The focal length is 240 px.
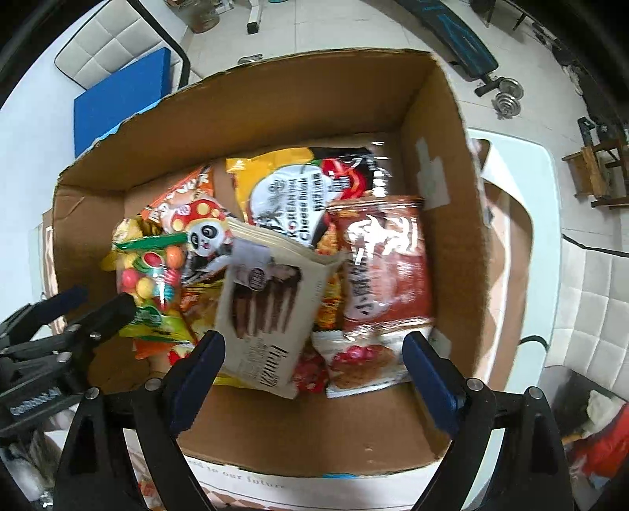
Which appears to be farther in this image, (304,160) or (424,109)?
(304,160)

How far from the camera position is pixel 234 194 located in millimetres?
206

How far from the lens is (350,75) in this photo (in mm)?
109

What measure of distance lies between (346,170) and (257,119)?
8.2cm

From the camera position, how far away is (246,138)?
0.184 m

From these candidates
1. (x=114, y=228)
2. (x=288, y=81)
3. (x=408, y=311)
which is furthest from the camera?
(x=114, y=228)

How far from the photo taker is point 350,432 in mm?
169

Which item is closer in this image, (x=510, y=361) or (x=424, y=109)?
(x=424, y=109)

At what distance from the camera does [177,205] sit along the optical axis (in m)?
0.195

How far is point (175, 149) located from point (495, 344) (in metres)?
0.396

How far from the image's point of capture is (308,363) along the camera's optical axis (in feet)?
0.625

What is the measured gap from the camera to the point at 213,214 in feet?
0.641

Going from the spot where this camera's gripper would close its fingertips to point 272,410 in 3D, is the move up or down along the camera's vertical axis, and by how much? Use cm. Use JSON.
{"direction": "down", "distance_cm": 9.7}

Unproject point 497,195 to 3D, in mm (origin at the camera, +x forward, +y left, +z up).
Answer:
(197, -197, 78)

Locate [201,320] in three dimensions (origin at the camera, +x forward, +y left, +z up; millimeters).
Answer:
(191, 96, -45)

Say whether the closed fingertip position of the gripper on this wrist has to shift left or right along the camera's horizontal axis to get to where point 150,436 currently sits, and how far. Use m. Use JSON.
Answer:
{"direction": "left", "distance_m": 0.045}

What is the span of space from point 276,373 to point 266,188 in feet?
0.476

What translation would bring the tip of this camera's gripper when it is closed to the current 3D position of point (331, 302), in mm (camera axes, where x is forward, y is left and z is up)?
(46, -12, 12)

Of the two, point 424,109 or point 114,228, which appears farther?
point 114,228

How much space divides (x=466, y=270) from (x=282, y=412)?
0.628 ft

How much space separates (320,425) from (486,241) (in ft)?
0.616

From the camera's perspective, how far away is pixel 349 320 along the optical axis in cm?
16.9

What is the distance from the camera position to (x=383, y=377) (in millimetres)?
178

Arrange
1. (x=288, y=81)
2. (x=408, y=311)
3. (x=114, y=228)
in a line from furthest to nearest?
(x=114, y=228), (x=408, y=311), (x=288, y=81)

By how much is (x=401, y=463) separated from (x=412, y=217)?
185 millimetres

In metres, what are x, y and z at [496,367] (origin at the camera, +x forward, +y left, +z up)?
(0.218, -0.225, -0.122)

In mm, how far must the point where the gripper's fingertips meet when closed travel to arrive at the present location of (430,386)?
68
